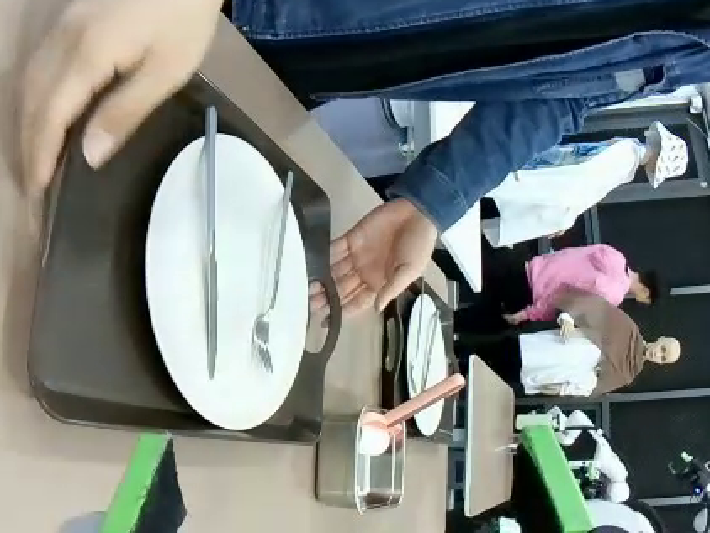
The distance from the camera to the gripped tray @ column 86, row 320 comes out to 37.8 cm.
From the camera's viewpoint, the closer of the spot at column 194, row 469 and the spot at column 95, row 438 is the spot at column 95, row 438.
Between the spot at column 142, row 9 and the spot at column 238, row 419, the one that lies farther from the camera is the spot at column 238, row 419.
